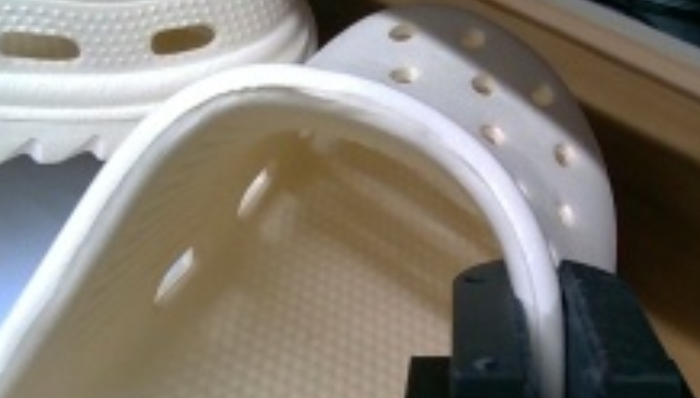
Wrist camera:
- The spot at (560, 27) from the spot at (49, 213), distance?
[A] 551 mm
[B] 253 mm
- [B]
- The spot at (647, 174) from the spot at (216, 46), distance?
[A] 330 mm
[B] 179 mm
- [B]
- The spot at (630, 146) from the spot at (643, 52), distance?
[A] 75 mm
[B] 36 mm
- [A]
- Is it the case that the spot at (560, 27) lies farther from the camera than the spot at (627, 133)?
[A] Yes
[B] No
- [A]
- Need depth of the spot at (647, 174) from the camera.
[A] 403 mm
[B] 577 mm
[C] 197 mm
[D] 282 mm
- [D]
